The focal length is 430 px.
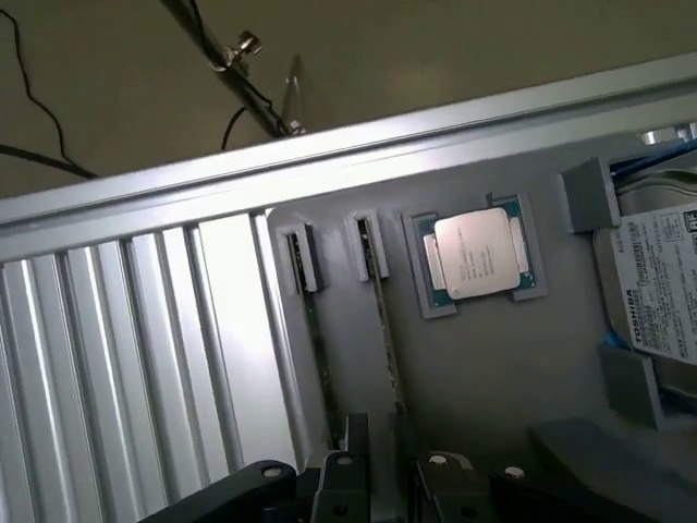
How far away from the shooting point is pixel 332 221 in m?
0.24

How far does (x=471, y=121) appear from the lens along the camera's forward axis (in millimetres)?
235

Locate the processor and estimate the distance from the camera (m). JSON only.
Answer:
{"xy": [476, 254], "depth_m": 0.217}

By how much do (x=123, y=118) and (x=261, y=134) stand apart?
377 mm

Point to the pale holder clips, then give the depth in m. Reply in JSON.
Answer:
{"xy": [364, 245], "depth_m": 0.215}

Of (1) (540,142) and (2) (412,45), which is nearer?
(1) (540,142)

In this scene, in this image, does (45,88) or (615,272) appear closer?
(615,272)

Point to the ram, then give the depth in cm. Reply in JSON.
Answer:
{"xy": [382, 326], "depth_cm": 22.9}

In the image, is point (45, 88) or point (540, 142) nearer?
point (540, 142)

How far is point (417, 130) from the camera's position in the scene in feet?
0.78

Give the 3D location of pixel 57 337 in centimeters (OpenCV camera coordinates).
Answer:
(-16.9, 4.1, 24.7)

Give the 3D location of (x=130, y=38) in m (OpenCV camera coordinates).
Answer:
(-0.581, -0.608, 1.131)

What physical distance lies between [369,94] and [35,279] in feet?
3.25

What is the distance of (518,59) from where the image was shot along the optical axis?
3.570 ft

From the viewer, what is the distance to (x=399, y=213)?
233mm

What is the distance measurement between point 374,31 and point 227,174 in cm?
103.8

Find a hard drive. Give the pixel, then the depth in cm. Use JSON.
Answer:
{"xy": [653, 289], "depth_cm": 18.0}

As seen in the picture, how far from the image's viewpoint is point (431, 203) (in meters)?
0.23

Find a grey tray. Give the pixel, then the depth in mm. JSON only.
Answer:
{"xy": [501, 369], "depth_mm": 227}

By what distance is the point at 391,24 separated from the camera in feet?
3.62

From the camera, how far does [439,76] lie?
1094 millimetres

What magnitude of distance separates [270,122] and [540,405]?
49.9cm
